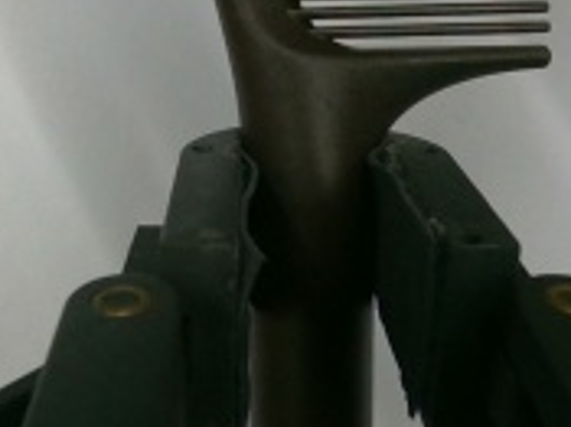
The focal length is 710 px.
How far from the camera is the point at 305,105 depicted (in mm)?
79

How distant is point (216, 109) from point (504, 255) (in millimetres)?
113

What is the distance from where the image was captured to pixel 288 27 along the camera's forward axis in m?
0.078

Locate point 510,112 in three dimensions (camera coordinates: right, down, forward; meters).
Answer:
(0.056, -0.025, 0.178)

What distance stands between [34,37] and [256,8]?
0.351 feet

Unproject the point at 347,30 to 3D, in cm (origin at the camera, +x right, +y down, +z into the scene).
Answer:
(0.7, -2.1, 8.0)

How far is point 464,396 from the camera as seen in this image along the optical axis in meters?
0.072

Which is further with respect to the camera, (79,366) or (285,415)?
(285,415)

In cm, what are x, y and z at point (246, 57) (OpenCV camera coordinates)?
(-0.5, -1.8, 7.9)

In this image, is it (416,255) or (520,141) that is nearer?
(416,255)

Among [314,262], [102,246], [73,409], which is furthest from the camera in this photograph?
[102,246]

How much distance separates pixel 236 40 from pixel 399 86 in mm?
19

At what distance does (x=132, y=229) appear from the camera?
0.543 ft

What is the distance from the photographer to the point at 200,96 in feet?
0.556

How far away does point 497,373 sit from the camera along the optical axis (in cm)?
7.0

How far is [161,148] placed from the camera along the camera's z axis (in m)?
0.168

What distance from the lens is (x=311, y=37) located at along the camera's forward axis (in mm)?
79

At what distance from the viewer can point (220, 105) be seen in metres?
0.170

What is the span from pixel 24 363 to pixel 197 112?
7.0cm

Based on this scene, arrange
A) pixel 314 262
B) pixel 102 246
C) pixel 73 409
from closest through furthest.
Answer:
pixel 73 409, pixel 314 262, pixel 102 246

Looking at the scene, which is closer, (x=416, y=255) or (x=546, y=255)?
(x=416, y=255)

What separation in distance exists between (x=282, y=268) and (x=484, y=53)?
3.4cm

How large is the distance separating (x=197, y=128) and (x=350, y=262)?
0.307 ft
